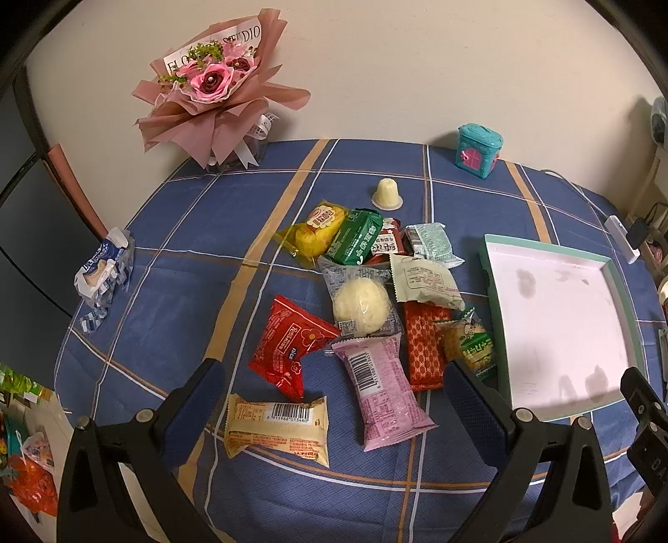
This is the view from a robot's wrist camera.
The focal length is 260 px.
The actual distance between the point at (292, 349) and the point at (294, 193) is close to 29.4 centimetres.
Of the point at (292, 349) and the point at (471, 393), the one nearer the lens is the point at (471, 393).
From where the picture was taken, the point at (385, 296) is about 24.9 centimetres away.
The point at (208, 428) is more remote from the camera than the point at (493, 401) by 14.8 centimetres.
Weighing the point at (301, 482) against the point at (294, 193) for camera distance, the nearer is the point at (301, 482).
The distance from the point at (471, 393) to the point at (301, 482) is 19.3 centimetres.
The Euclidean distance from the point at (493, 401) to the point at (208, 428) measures 26.0 centimetres.
